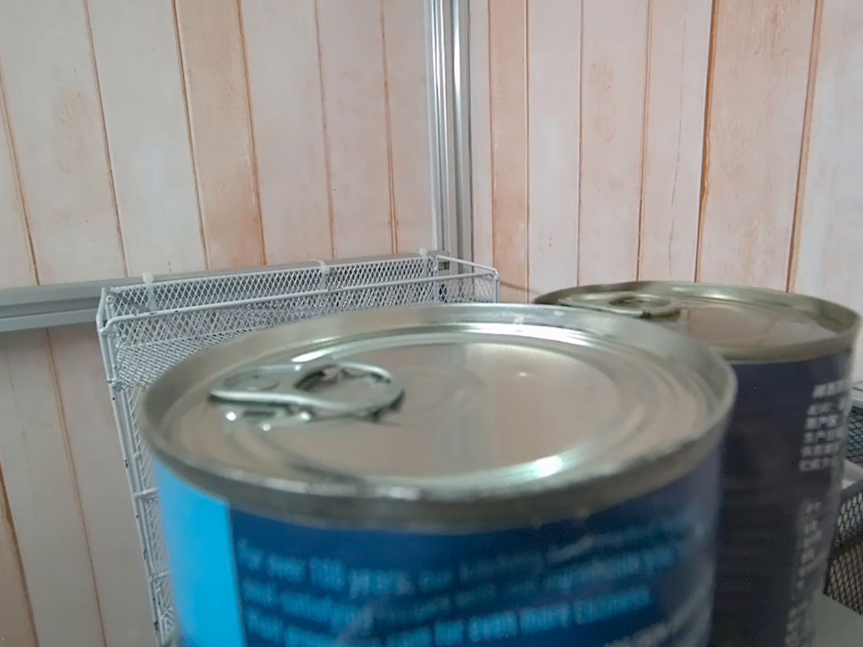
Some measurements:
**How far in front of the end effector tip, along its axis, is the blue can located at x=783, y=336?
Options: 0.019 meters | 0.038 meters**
0.038 meters

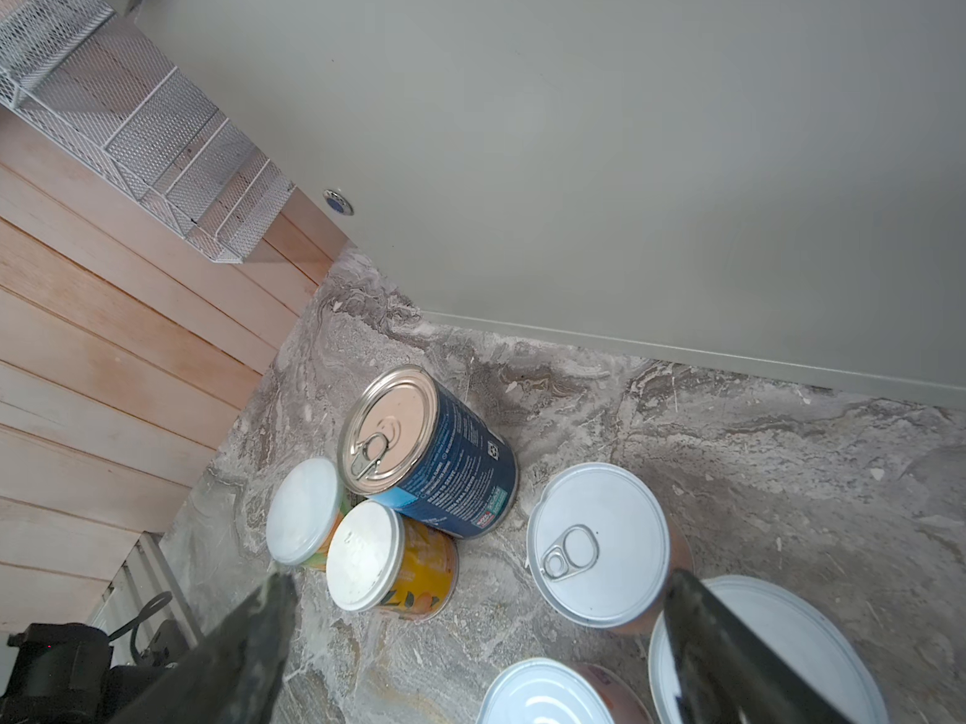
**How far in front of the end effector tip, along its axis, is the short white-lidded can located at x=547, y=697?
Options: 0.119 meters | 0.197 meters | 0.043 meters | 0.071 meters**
0.043 meters

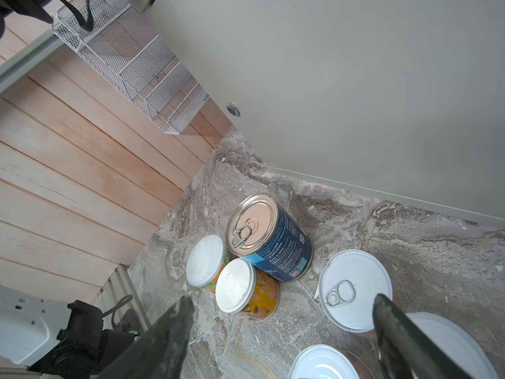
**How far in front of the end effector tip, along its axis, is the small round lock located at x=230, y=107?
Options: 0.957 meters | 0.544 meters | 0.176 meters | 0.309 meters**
0.309 meters

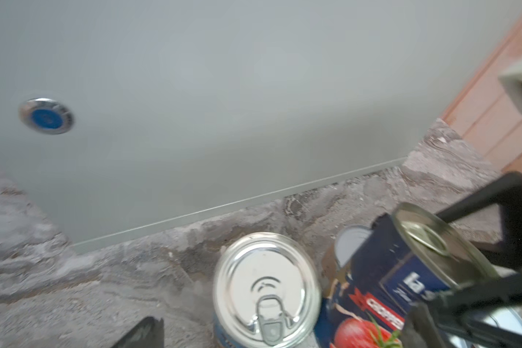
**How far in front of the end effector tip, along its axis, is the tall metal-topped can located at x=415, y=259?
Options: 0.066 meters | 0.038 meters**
0.038 meters

